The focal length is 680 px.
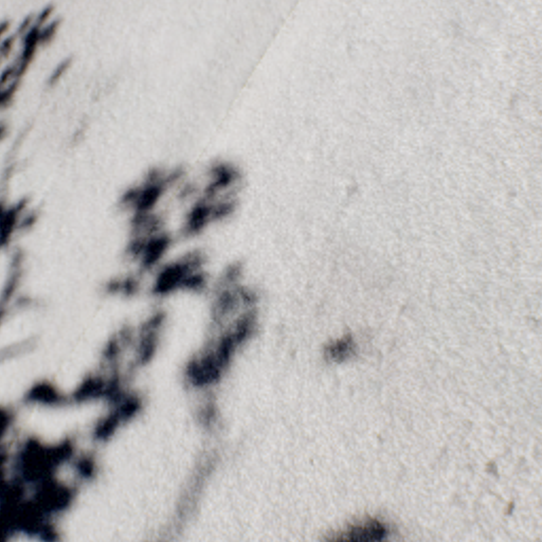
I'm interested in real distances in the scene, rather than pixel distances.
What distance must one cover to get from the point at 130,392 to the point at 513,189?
2330 millimetres

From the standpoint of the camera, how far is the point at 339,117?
365cm

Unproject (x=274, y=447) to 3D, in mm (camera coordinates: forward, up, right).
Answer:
(3398, -838, 15)

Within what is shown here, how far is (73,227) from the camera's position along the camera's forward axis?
14.7 feet

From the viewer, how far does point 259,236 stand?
12.3 feet

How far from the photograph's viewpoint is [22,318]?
4.52 meters

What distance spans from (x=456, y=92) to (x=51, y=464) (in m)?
3.08

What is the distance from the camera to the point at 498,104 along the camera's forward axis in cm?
322

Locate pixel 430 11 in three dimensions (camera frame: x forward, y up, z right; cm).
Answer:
(352, 140, 86)

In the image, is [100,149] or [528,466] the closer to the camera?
[528,466]

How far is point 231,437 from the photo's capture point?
3.53m

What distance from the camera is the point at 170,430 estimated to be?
372 centimetres

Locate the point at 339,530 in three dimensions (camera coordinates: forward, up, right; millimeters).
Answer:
(3150, -1132, 305)

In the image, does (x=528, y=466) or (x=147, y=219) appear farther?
(x=147, y=219)

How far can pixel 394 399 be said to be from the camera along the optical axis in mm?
3159

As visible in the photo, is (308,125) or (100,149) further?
(100,149)

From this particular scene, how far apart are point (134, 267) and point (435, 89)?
2.04m

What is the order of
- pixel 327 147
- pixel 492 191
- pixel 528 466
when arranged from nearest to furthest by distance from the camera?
pixel 528 466 < pixel 492 191 < pixel 327 147

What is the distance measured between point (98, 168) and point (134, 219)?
0.56m

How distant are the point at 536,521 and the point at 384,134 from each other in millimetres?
1890

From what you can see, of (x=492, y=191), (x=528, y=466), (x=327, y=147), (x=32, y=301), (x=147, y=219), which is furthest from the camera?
(x=32, y=301)

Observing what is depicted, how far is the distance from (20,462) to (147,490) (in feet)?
3.24

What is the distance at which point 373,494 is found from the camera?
3111 mm
